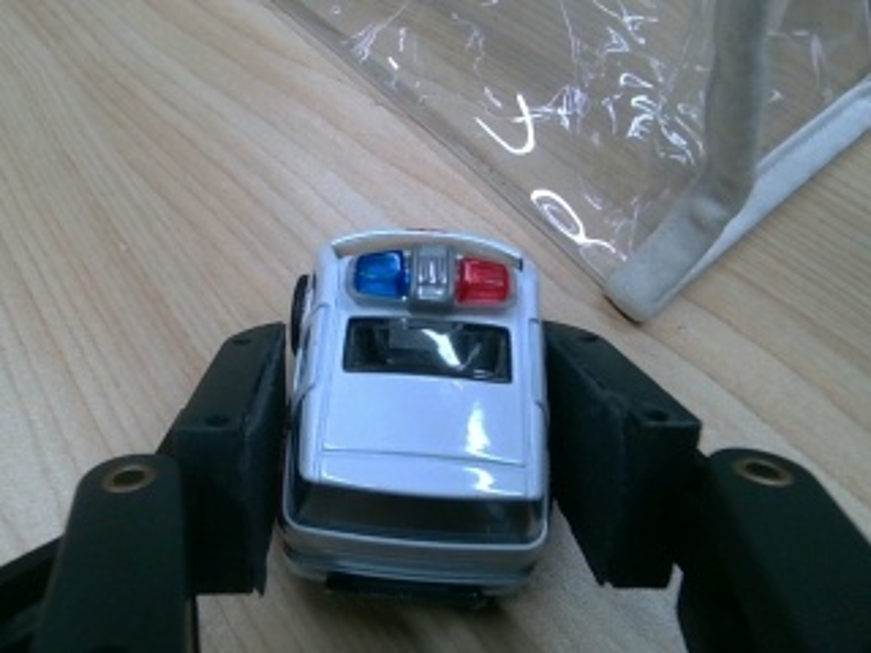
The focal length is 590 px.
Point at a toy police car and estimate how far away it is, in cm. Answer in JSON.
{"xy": [415, 501], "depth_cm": 7.2}
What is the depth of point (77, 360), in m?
0.117
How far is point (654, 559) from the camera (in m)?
0.069
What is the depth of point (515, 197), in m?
0.138
